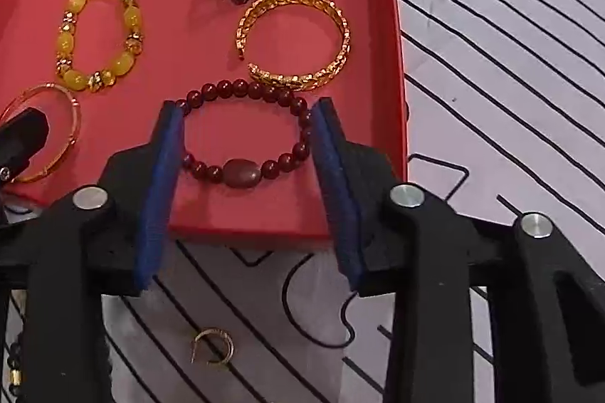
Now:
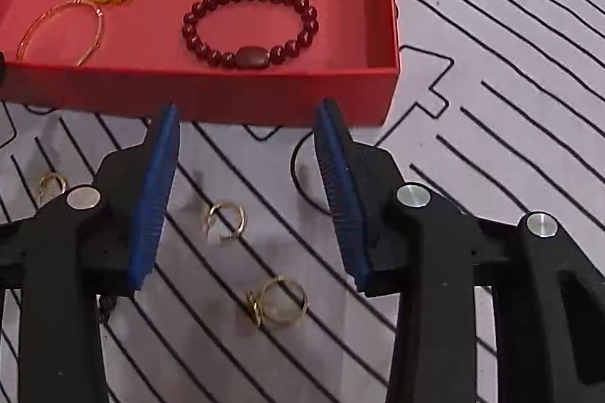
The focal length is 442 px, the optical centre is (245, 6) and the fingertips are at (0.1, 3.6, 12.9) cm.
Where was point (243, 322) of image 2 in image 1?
out of view
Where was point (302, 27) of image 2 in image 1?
[299, 135]
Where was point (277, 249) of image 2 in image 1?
[266, 377]
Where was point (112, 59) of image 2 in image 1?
[87, 160]
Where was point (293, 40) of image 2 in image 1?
[288, 153]
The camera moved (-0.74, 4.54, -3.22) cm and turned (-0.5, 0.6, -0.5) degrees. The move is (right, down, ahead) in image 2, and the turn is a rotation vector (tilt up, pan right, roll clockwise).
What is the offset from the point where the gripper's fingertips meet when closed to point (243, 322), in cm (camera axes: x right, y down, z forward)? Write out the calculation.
Match in image 1: out of view, so can't triangulate
Depth by eye ≈ 14.6 cm
Right of the camera ≈ -0.1 cm
Down from the camera ≈ 12.8 cm
Offset = (right, down, depth) − fingertips = (-0.1, 12.8, 14.6) − (0.1, 3.6, 12.9) = (-0.2, 9.2, 1.7) cm
Between the fingers? no
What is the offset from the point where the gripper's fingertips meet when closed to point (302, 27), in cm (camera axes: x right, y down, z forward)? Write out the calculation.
Match in image 1: (299, 135)
Lens distortion: small
Corrected for the turn = (299, 135) rotated by (0.5, -0.6, 0.5) degrees = (293, 131)
Shift in y = 131 − 27 = 104 px
Pixels from centre = 131 − 6 = 125 px
Depth = (focal length × move down − pixels from centre × move ahead) ÷ shift = (442 × 4.54 − 125 × (-3.22)) ÷ 104 = (2006.68 − (-402.5)) ÷ 104 = 2409.18 ÷ 104 = 23.2 cm
Right of the camera = (x − centre x) × depth ÷ focal length = (302 − 245) × 23.2 ÷ 442 = 3.0 cm
Down from the camera = (y − centre y) × depth ÷ focal length = (27 − 6) × 23.2 ÷ 442 = 1.1 cm
Offset = (right, down, depth) − fingertips = (3.0, 1.1, 23.2) − (0.1, 3.6, 12.9) = (2.9, -2.5, 10.3) cm
Between the fingers? no
